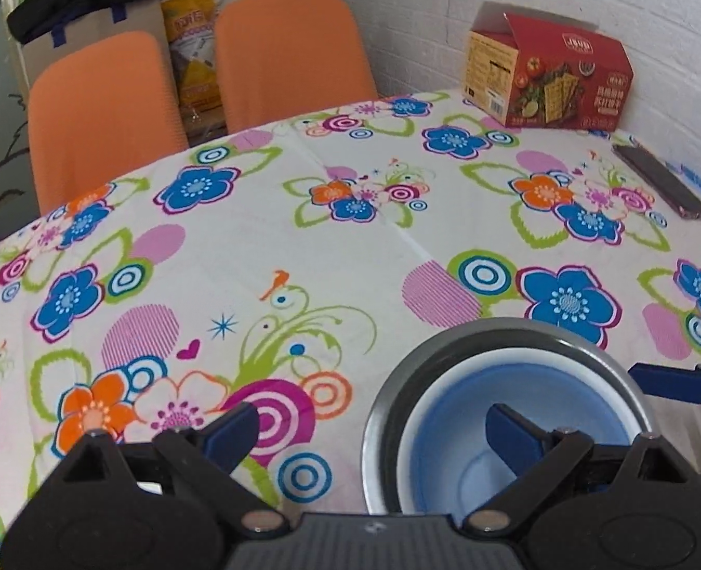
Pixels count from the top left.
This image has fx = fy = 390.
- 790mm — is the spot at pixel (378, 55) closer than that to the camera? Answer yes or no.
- No.
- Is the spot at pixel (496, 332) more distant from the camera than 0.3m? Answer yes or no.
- No.
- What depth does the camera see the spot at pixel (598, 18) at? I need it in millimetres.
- About 405mm.
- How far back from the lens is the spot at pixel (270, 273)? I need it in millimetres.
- About 264mm.
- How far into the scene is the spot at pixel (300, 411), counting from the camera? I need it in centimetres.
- About 19.5cm.
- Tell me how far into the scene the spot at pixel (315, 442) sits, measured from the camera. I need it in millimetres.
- About 182mm.
